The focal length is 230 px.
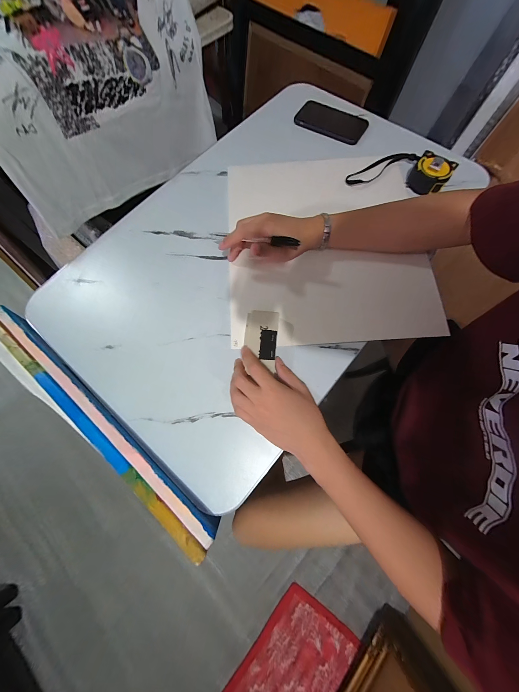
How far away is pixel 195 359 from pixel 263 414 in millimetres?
151

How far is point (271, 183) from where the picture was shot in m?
0.457

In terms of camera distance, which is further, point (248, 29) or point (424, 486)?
point (248, 29)

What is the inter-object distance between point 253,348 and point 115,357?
226mm

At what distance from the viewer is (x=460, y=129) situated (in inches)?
26.87

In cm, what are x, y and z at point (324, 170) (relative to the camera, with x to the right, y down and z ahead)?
(12.7, -34.2, 45.0)

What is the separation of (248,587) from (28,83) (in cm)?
135.7

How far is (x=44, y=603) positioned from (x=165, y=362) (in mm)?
1179

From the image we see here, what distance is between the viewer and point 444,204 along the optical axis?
1.096 ft

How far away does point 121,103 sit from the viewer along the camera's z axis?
17.71 inches

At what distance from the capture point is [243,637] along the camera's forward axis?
784 millimetres

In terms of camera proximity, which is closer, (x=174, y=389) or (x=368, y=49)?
(x=174, y=389)

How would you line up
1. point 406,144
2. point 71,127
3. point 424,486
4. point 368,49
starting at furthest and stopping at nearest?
point 368,49 > point 406,144 > point 71,127 > point 424,486

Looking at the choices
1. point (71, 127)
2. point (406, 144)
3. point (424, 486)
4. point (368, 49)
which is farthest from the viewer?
point (368, 49)

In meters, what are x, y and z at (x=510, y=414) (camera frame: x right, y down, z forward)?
(0.284, 0.078, 0.261)

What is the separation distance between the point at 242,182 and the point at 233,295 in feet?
0.845

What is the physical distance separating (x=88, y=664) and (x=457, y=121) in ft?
7.812

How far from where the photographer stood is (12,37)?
1.111 feet

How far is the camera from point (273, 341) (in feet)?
1.129

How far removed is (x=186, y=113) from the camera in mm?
547

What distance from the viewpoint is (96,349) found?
37.8cm

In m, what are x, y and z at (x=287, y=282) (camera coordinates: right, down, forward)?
(0.049, -0.110, 0.398)
